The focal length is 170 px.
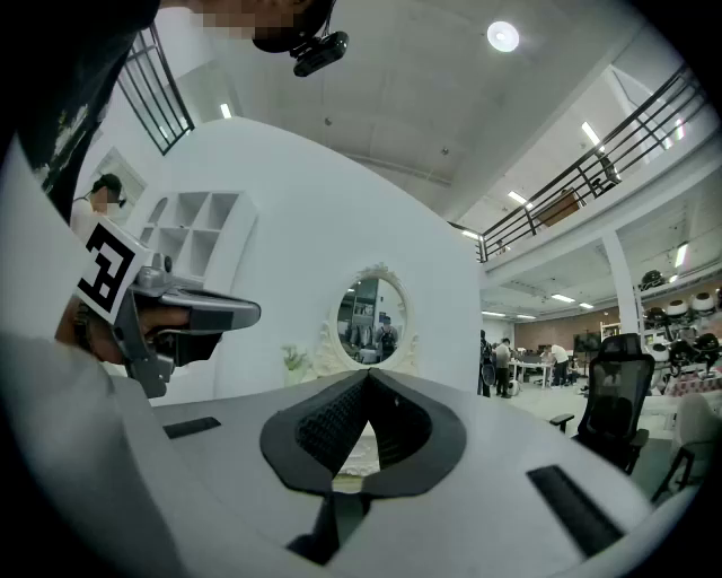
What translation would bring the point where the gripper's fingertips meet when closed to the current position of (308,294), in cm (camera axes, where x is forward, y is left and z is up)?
(88.9, 34.1, 1.3)

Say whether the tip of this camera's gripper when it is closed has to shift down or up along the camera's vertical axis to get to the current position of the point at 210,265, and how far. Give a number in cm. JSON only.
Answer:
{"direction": "up", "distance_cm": 17.1}

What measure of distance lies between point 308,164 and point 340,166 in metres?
0.28

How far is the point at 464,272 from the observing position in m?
1.30

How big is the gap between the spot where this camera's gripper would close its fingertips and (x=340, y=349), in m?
0.92

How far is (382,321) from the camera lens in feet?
3.58

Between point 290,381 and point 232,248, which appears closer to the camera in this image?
point 290,381

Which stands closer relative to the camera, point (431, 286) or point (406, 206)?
point (431, 286)

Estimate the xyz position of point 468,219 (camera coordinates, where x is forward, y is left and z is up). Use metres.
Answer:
(4.951, -3.379, 2.243)

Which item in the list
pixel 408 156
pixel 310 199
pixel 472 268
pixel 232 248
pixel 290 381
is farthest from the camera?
pixel 408 156

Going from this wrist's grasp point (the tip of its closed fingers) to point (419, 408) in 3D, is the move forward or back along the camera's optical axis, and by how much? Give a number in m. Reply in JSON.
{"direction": "back", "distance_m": 0.038}

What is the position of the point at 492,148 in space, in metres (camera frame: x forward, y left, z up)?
(2.775, -2.943, 3.251)

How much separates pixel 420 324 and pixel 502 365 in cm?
397.2

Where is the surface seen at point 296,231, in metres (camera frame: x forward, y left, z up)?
(1.083, 0.478, 0.377)

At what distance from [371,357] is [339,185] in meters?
1.30

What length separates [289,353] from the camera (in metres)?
0.86

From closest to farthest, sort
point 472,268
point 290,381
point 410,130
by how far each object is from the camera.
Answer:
point 290,381
point 472,268
point 410,130

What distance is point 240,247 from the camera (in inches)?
39.80

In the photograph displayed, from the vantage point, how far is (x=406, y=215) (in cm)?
130.8

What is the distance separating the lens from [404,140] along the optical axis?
11.429 ft

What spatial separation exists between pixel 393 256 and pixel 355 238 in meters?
0.29

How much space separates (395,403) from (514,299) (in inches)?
214.63

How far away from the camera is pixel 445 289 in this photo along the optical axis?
1207mm

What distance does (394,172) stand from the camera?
14.302 feet

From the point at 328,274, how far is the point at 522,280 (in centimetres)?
433.2

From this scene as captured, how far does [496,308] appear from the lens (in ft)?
15.07

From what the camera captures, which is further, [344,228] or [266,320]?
[344,228]
